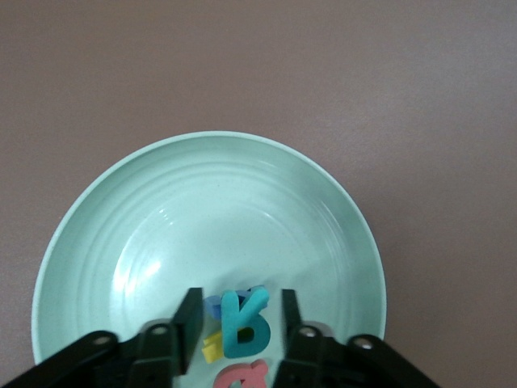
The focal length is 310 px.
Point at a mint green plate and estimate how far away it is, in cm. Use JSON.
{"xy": [218, 212], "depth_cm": 21.0}
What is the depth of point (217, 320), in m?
0.195
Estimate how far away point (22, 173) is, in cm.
19.9
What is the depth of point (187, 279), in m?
0.200
